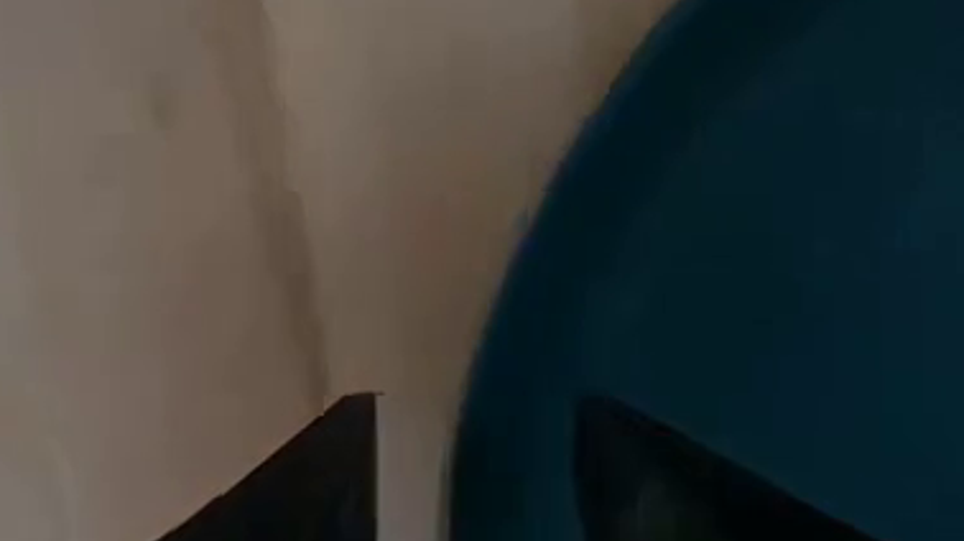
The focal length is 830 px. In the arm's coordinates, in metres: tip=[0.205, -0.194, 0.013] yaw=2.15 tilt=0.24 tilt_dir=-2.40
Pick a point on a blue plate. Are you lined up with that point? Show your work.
Blue plate: at (868, 261)
Going straight down, the gripper lands at: (482, 398)
Error right in the picture ~ 0.056 m
Error up in the picture ~ 0.022 m
Picture right, in the arm's axes = (cos(yaw), sin(yaw)) = (cos(2.15), sin(2.15)) = (-0.547, 0.837)
Picture up, in the arm's axes = (-sin(yaw), cos(yaw)) = (-0.837, -0.547)
Move = error right * picture right + error up * picture up = 0.056 * (-0.547, 0.837) + 0.022 * (-0.837, -0.547) = (-0.049, 0.035) m
New position = tip + move = (0.205, -0.194) + (-0.049, 0.035) = (0.156, -0.159) m
Length of the move = sqrt((-0.049)**2 + 0.035**2) = 0.060 m
Lined up (within 0.02 m)? 0.060 >= 0.02, so no
